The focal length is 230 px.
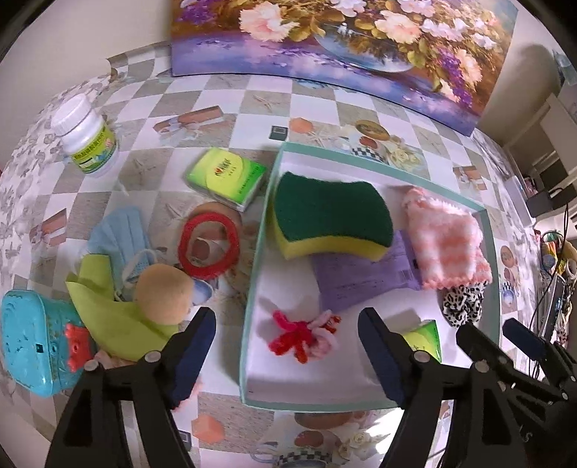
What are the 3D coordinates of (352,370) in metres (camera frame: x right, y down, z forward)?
(0.058, 0.119, 0.170)

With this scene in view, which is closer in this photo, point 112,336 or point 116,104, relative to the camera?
point 112,336

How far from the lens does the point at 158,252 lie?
189 millimetres

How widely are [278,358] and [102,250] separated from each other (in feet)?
0.610

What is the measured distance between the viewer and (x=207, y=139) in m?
0.244

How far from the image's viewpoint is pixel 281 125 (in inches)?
10.41

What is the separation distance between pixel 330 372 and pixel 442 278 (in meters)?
0.133

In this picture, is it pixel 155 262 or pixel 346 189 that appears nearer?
pixel 155 262

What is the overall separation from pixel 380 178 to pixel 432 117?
0.263 meters

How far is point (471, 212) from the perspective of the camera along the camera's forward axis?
25.1 cm

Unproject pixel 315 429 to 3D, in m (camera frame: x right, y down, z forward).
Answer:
(0.025, 0.172, 0.147)

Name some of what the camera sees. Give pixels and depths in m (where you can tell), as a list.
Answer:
- tan puff (163, 289): 0.157 m
- teal toy (40, 349)
- purple packet (361, 282): 0.181 m
- red ring (208, 245)
- leopard scrunchie (462, 304): 0.184 m
- blue mask (118, 241): 0.167 m

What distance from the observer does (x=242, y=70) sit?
0.301m

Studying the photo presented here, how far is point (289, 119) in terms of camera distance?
0.272m

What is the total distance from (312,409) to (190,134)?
0.311m

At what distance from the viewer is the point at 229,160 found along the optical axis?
20.7 centimetres

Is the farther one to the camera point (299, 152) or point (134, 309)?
point (299, 152)

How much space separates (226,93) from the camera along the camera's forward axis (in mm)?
282
